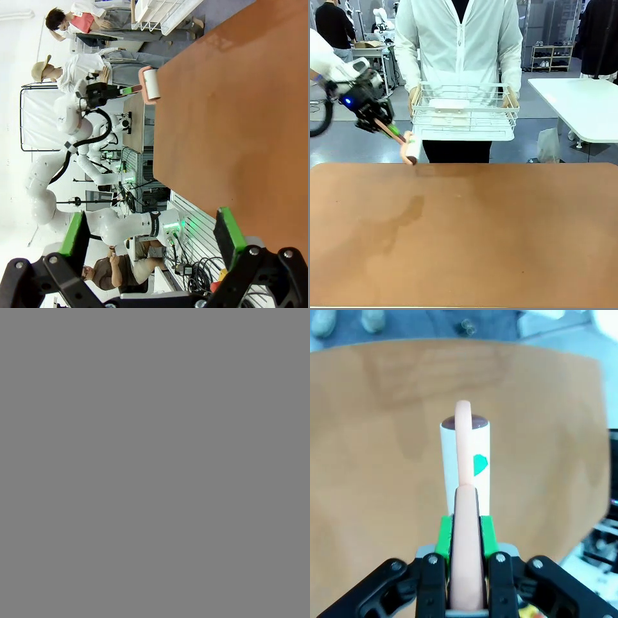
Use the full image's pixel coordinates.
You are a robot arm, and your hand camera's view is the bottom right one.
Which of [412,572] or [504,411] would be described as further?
[504,411]

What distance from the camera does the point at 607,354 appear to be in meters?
1.07

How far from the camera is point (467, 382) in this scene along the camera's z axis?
37.5 centimetres

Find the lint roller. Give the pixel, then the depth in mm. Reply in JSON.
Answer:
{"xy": [465, 454], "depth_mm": 148}

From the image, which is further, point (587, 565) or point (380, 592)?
point (587, 565)

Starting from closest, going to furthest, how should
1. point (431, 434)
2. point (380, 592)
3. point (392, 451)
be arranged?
point (380, 592)
point (392, 451)
point (431, 434)

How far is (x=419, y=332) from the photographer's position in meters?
1.05

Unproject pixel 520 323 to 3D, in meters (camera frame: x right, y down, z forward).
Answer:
(0.414, -1.026, 1.454)

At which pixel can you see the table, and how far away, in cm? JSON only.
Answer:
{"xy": [349, 458], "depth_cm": 28.4}

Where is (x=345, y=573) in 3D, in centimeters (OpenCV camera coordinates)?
(-17.8, 16.5, 29.1)

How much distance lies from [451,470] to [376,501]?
0.18 metres

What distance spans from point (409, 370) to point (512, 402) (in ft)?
0.70

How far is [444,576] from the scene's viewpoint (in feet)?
0.29

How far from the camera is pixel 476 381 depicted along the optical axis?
386 millimetres

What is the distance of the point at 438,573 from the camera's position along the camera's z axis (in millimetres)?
90

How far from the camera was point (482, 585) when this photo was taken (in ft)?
0.30

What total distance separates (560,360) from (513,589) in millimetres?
598

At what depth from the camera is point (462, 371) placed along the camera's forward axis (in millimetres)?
368

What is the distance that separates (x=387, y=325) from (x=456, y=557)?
1.17 meters
